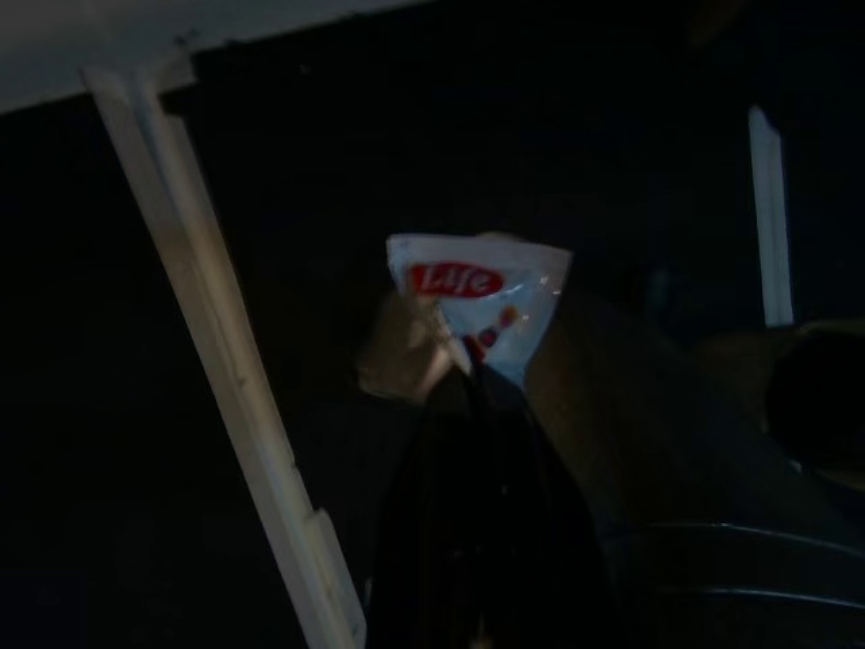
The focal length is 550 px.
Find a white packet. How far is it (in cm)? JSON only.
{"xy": [479, 290], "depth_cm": 11.7}
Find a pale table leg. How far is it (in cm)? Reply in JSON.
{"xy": [223, 391], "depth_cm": 51.6}
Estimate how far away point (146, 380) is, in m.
0.510
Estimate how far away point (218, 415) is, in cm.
52.3
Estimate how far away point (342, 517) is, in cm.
54.5
